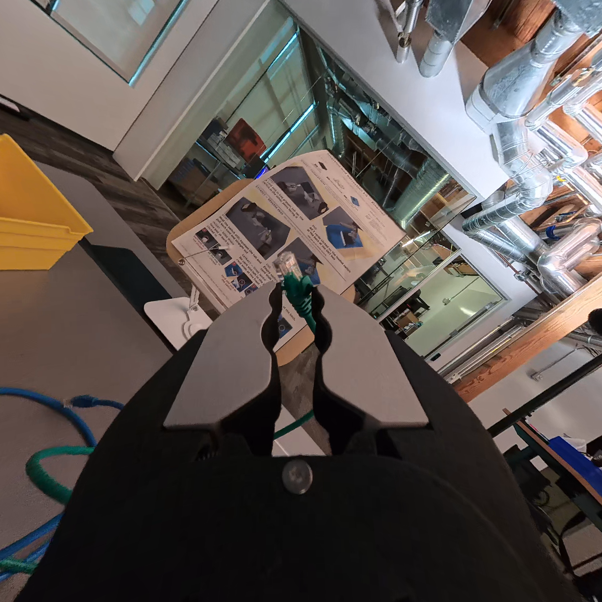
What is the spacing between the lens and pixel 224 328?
9.6 cm

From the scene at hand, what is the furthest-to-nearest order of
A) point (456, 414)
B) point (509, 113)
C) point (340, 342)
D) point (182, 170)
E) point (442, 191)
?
point (442, 191)
point (182, 170)
point (509, 113)
point (340, 342)
point (456, 414)

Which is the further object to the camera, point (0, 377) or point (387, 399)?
point (0, 377)

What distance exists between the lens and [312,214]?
0.508m

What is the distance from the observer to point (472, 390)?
254.6cm

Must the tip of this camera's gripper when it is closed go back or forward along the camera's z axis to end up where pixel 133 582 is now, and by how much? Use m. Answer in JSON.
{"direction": "back", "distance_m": 0.107}

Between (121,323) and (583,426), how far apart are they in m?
6.381

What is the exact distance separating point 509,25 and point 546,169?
131.3 cm

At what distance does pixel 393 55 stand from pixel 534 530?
3.421 m

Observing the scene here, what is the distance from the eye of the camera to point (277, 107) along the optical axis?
14.366ft

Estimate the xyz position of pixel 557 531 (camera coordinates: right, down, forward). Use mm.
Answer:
(2316, 2084, 2285)

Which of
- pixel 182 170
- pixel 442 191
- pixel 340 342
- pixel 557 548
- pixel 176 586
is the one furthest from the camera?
pixel 442 191

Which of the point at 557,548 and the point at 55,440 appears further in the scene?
the point at 557,548

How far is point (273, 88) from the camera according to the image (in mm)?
4002

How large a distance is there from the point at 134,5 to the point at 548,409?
7.287 meters

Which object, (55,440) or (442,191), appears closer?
(55,440)

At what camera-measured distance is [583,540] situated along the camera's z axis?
9.478 ft

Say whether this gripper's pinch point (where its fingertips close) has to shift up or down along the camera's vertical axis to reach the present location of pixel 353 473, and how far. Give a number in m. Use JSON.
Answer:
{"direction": "down", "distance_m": 0.041}

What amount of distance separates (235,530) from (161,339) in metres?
0.517

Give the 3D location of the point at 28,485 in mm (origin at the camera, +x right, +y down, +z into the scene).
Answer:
(-256, 173, 237)

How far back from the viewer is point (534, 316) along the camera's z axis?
3.547 meters

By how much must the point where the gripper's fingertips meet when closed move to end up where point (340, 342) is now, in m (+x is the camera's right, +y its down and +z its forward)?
(0.015, 0.021, -0.056)

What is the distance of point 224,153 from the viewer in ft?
10.783

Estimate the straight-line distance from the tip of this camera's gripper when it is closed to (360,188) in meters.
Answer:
0.546

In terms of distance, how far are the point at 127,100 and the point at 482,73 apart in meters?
3.453

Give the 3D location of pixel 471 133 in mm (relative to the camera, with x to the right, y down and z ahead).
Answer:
(1568, -1542, 2324)

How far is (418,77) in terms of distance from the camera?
2.361 m
